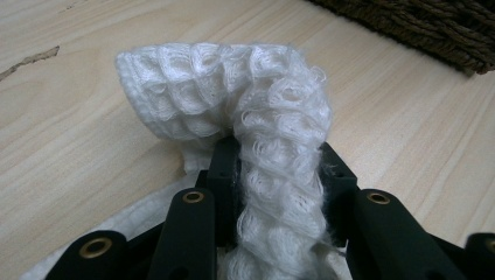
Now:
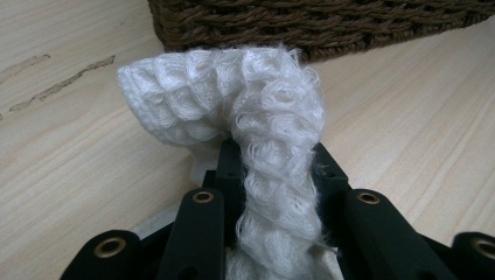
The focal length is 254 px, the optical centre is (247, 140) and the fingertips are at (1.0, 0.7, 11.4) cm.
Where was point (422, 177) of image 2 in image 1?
[422, 182]
